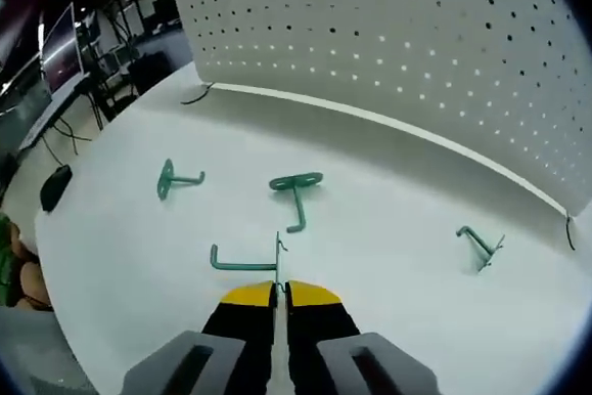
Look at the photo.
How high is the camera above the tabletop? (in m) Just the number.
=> 0.152
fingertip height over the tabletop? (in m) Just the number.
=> 0.017
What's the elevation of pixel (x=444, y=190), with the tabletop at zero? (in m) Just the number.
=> 0.000
